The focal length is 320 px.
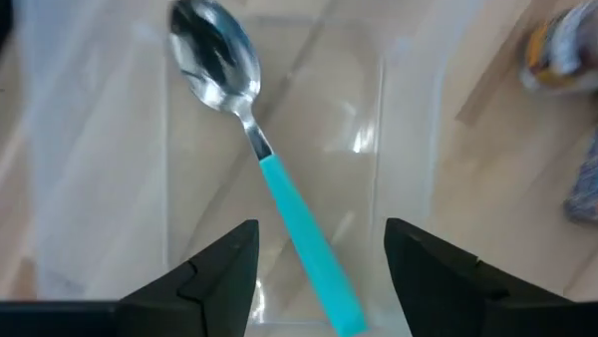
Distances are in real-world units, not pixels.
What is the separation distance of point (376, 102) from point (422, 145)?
0.04 m

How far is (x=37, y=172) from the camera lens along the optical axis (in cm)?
17.8

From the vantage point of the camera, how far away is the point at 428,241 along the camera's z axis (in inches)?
3.35

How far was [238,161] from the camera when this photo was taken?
181 millimetres

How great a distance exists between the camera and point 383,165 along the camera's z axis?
7.28 inches

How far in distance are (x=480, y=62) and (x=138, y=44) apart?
188 mm

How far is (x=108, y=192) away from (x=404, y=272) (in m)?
0.17

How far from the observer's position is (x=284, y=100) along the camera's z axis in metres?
0.18

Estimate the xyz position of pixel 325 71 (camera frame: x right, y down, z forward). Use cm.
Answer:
(1.4, -5.3, 17.8)

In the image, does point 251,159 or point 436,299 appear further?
point 251,159

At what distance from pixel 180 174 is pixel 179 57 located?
0.209ft

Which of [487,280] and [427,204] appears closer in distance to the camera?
[487,280]

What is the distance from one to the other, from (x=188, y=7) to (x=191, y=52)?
19mm

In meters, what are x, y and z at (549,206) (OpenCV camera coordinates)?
(0.149, 0.023, 0.191)

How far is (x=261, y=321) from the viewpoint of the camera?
19.2 cm

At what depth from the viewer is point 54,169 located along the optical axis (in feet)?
0.58

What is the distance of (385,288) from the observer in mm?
192

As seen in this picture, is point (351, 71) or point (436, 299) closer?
point (436, 299)

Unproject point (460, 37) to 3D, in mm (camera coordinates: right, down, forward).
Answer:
(89, -72, 179)

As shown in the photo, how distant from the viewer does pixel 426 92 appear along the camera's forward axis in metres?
0.18
